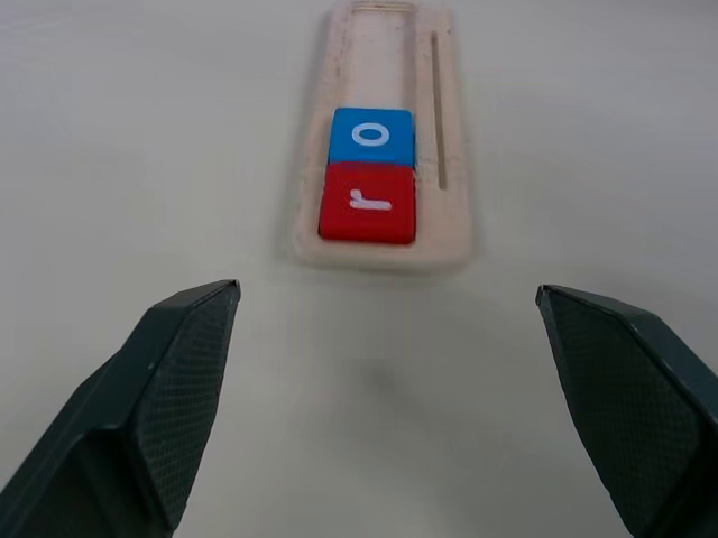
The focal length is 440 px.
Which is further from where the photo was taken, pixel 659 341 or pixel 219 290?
pixel 219 290

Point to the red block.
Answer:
(367, 205)

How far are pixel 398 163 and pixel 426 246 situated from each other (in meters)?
0.04

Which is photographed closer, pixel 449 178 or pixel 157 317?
pixel 157 317

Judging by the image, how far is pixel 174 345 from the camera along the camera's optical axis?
2.60 inches

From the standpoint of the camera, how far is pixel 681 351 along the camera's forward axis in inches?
2.59

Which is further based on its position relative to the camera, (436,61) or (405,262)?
(436,61)

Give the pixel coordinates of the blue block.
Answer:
(374, 137)

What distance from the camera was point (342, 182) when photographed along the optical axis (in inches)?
6.71

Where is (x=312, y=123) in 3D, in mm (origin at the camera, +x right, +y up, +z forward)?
(-21, 67, 197)

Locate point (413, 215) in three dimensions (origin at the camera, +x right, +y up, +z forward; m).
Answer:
(0.020, 0.021, 0.163)

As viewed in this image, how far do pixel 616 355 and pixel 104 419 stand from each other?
0.252 ft

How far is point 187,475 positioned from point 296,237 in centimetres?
10.1

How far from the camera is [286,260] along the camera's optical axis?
16.1 cm

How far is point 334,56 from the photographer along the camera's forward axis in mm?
229

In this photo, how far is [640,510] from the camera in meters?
0.07

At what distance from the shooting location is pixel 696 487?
5.8 centimetres

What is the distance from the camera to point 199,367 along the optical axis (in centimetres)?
7.6

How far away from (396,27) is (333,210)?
0.14 meters
